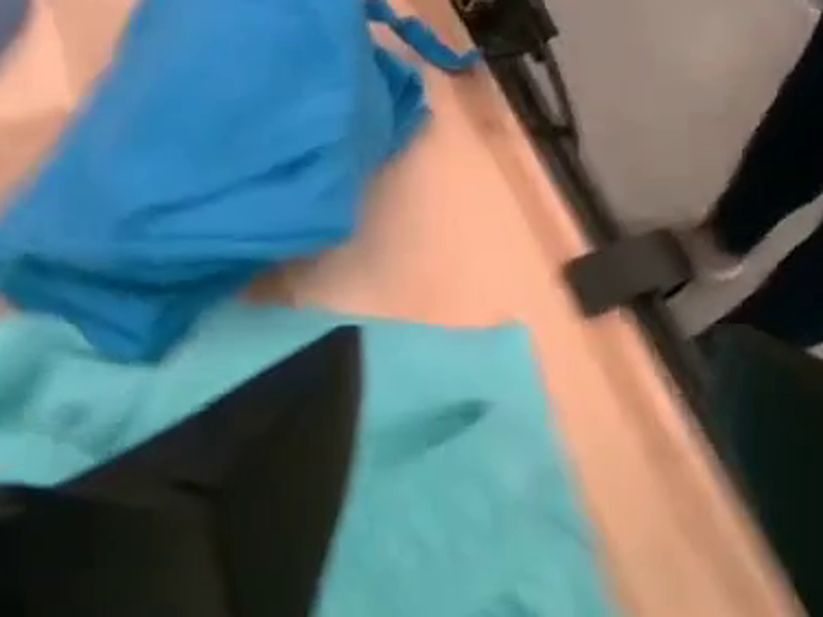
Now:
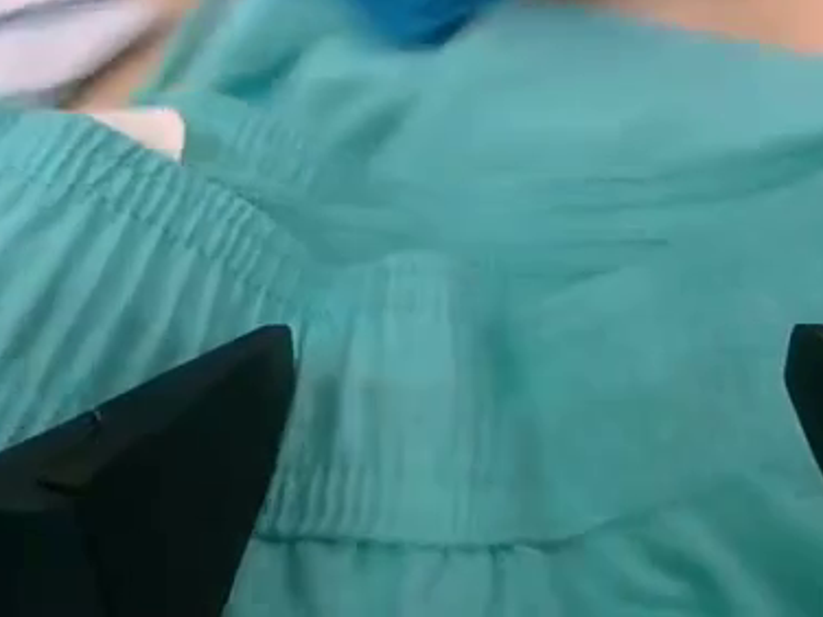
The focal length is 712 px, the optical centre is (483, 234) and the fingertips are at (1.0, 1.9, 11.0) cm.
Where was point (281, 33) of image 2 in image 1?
[20, 364]
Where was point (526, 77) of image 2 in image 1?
[227, 378]
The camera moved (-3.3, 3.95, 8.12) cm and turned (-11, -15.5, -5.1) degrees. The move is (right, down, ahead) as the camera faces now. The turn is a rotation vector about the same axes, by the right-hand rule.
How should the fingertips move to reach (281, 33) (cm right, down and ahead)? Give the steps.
Same point in image 1: (20, 364)
Lens distortion: small
Without the rotation = (20, 364) rotated by (11, 15.5, 5.1) degrees = (259, 190)
Parallax in y = 190 - 33 = 157 px
Pixels from centre = 190 - 234 = -44 px
Depth = (focal length * move down - pixels from centre * move ahead) / parallax = (712 * 3.95 - (-44) * 8.12) / 157 = (2812.4 - (-357.28)) / 157 = 3169.68 / 157 = 20.2 cm
Right of the camera = (x - centre x) * depth / focal length = (281 - 483) * 20.2 / 712 = -5.7 cm
Down from the camera = (y - centre y) * depth / focal length = (33 - 234) * 20.2 / 712 = -5.7 cm
From the fingertips = (right, down, depth) - fingertips = (-5.7, -5.7, 20.2) - (1.0, 1.9, 11.0) = (-6.7, -7.6, 9.2) cm
Between the fingers? no
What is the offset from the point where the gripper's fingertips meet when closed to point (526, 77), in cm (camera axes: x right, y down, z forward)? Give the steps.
Same point in image 1: (227, 378)
Lens distortion: small
Without the rotation = (227, 378) rotated by (11, 15.5, 5.1) degrees = (428, 221)
Parallax in y = 221 - 77 = 144 px
Pixels from centre = 221 - 234 = -13 px
Depth = (focal length * move down - pixels from centre * move ahead) / parallax = (712 * 3.95 - (-13) * 8.12) / 144 = (2812.4 - (-105.56)) / 144 = 2917.96 / 144 = 20.3 cm
Right of the camera = (x - centre x) * depth / focal length = (526 - 483) * 20.3 / 712 = 1.2 cm
Down from the camera = (y - centre y) * depth / focal length = (77 - 234) * 20.3 / 712 = -4.5 cm
From the fingertips = (right, down, depth) - fingertips = (1.2, -4.5, 20.3) - (1.0, 1.9, 11.0) = (0.2, -6.4, 9.3) cm
Between the fingers? no
